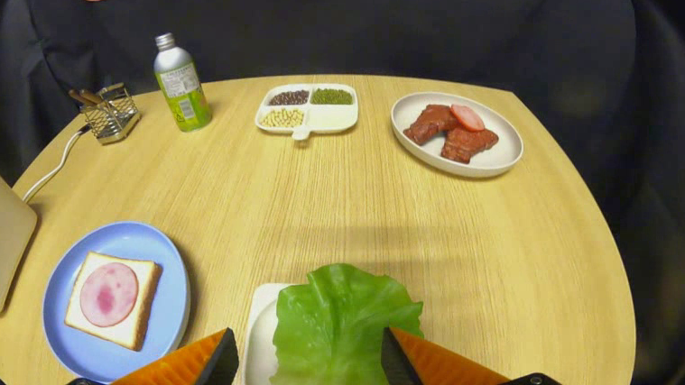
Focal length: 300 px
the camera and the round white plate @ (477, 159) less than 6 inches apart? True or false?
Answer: False
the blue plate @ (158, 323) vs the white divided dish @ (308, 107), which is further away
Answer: The white divided dish
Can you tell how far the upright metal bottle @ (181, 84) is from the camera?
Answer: 38.1 centimetres
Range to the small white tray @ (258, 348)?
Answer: 20.8 centimetres
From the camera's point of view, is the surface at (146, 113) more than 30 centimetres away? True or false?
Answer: True
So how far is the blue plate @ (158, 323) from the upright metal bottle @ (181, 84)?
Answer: 38.4 centimetres
